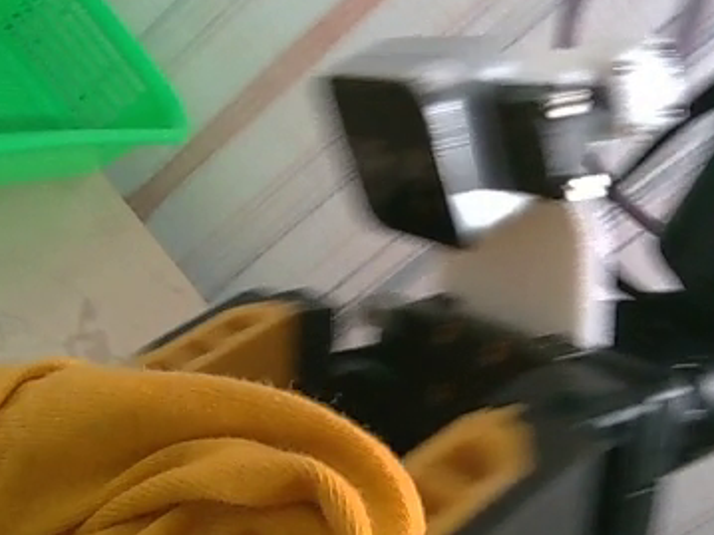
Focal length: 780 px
Query: Measure how far the point at <124, 534> and the point at <468, 364> are from each other. Use millimetres.
Result: About 102 mm, straight-line.
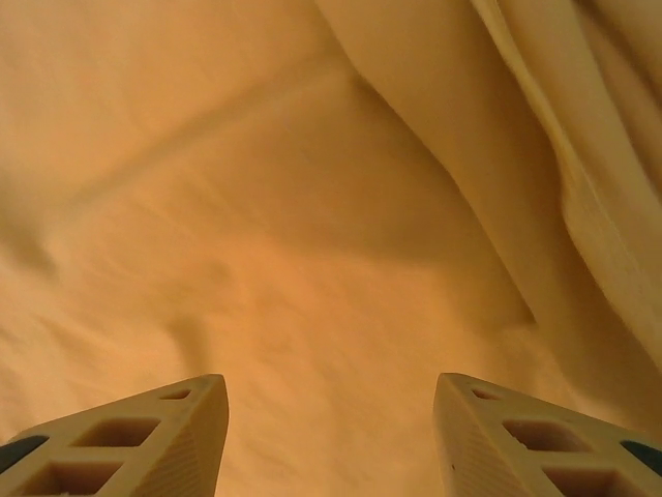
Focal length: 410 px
Query: Measure how far the point at <114, 341> and the point at <244, 96> are from each other. Use millimetres.
Result: About 118 mm, straight-line.
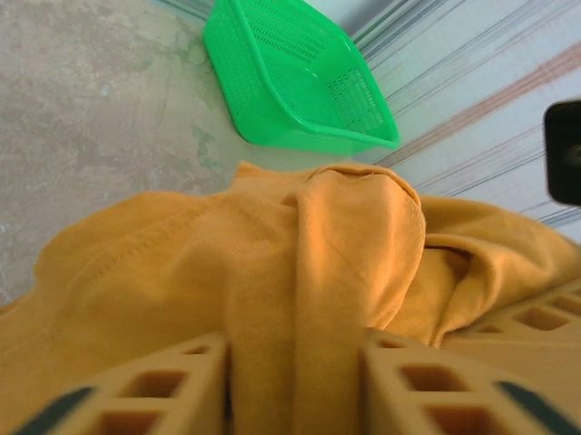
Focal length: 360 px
Query: Measure how far the point at <391, 351> and the point at <457, 296> are from each other. Use millimetres.
Result: About 46 mm, straight-line.
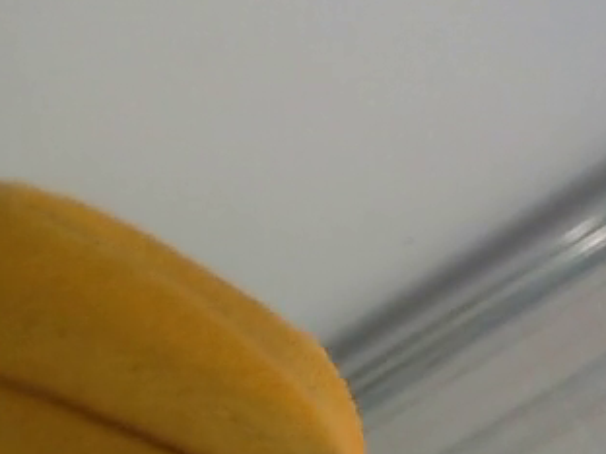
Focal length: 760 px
Query: Measure how far the point at <303, 220> and the point at <290, 136> are from each other. Use millimetres.
Result: About 124 mm, straight-line.
